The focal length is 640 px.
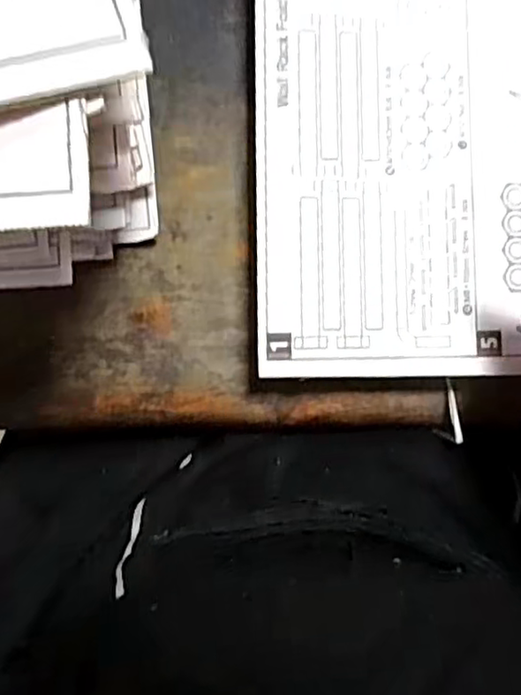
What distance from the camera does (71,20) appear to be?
194 millimetres

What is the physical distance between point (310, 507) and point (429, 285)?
0.482 feet

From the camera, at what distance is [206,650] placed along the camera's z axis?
0.345 metres

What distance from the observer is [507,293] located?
362 mm

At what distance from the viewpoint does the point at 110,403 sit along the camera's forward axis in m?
0.397

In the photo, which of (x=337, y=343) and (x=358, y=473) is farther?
(x=358, y=473)

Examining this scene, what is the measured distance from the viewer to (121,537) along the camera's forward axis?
39.6cm

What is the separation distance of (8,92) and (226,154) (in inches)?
8.50

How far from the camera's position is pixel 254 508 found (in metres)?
0.386

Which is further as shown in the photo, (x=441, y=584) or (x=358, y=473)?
(x=358, y=473)

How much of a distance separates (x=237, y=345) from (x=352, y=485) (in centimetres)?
11.0

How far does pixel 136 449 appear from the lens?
43.6cm

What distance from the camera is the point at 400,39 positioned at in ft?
1.187

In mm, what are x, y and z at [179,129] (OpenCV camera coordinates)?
(-49, -135, 398)

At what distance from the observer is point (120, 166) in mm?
262

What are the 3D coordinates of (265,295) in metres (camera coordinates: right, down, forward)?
(0.003, -0.029, 0.358)

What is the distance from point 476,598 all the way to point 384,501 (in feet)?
0.237

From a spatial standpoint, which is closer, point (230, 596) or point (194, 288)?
point (230, 596)

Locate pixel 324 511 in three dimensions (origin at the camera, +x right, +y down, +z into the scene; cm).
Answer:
(3.8, 9.5, 37.8)

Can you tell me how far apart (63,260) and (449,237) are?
0.688 feet

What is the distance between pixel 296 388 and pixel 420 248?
0.373ft
